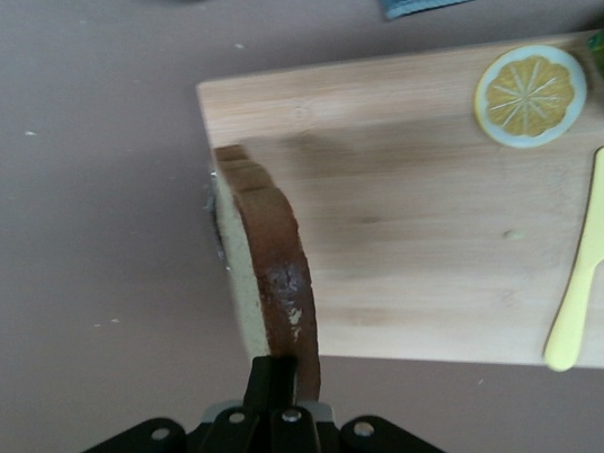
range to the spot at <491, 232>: 29.5 centimeters.
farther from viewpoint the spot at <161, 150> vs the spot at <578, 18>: The spot at <161, 150>.
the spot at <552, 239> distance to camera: 28.7 centimeters.
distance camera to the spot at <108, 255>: 39.6 centimeters.
